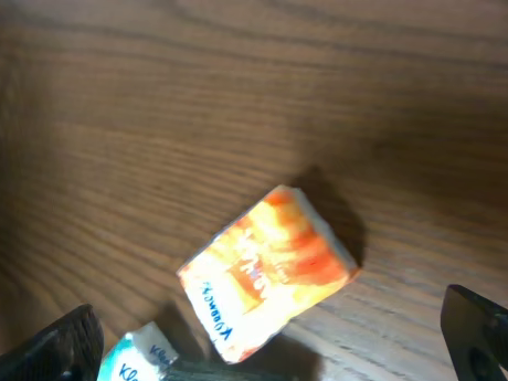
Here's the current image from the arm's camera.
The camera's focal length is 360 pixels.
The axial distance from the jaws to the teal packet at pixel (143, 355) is 6.3 cm.
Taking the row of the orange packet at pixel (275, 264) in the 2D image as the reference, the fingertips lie below it.
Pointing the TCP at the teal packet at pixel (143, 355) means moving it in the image down.
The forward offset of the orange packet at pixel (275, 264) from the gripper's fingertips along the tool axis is 5.8 cm.
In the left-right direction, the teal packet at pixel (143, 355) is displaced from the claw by 6.2 cm left.
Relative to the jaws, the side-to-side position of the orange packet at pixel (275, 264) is 0.6 cm right.
